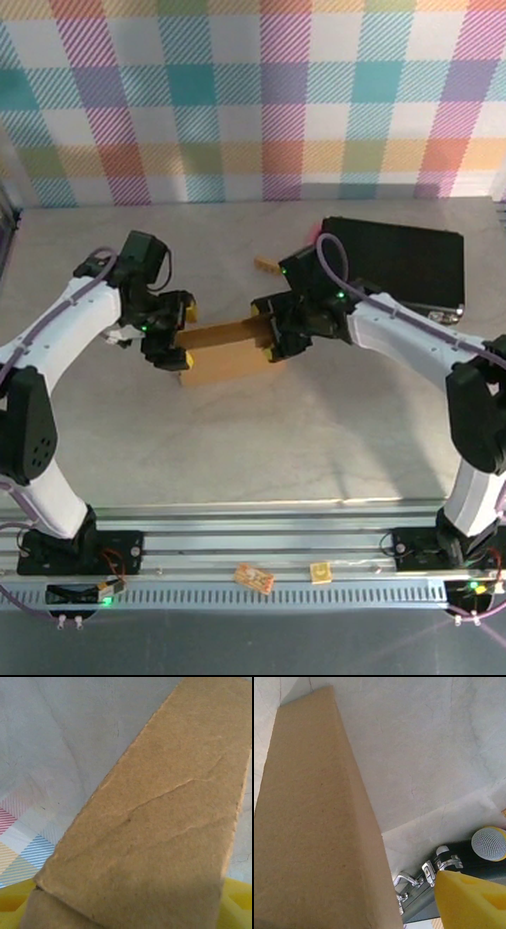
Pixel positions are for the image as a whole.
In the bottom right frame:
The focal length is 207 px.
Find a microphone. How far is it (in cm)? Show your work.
Pixel: (493, 843)
Endpoints: (497, 827), (497, 861)
Span in pixels = 861 - 827 = 34 px
Real span: about 5.0 cm
Distance = focal length * real span / span in pixels = 207 * 5.0 / 34 = 30.4 cm
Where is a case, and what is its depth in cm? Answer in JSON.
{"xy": [483, 868], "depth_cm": 32.1}
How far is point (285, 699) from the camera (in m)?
0.135
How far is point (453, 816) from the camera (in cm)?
28.6
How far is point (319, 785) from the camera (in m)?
0.082
